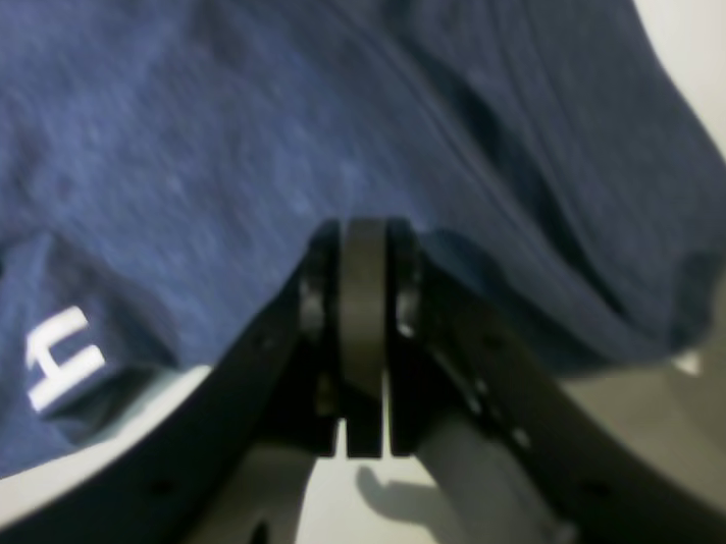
What's the distance to the surface at (361,110) from the camera position, in inches? 5.3 inches
how much farther is the surface at (206,172) compared to the surface at (713,472)
(Unit: inches) 1.4 inches
What's the camera depth reading for the surface at (690,247), in inches? 4.3 inches
From this vantage point, how far off is the surface at (273,233), in inches? 5.9 inches
From where this photo was taken, how far away is the surface at (515,136), in inches? 4.7 inches
Let me know the depth of the surface at (401,310). (Unit: inches) 3.6 inches
Give an estimate of the distance between the surface at (206,172) and the surface at (713,472). (Unit: inches) 5.7 inches
Find the distance between the surface at (690,247) and the surface at (401,310). (Unit: inches) 2.5 inches
